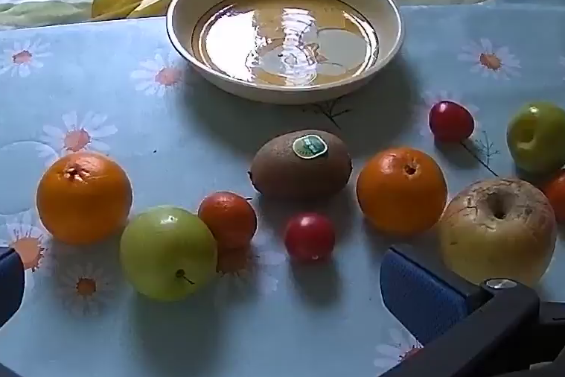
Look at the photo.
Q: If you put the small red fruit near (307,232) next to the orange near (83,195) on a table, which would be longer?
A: the orange
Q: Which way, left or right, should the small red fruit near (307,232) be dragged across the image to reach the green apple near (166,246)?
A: left
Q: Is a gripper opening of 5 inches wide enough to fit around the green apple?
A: yes
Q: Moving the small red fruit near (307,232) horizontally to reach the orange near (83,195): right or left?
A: left
